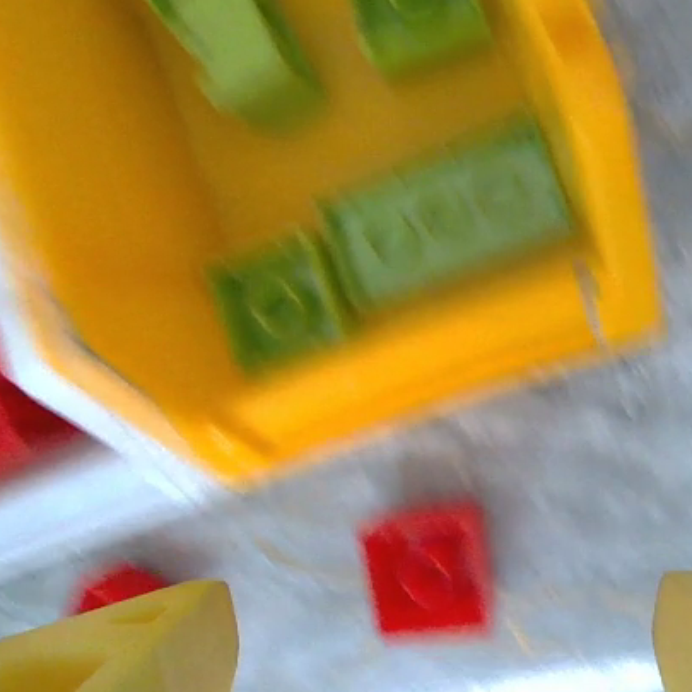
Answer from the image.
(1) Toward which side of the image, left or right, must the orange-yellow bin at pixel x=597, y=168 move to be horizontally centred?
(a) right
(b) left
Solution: b
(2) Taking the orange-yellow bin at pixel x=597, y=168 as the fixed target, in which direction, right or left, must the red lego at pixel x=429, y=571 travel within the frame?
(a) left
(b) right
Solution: b
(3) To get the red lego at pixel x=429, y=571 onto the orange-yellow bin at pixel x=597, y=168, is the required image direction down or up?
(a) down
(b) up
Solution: b
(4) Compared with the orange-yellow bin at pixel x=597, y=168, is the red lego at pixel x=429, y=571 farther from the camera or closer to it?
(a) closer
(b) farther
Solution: b
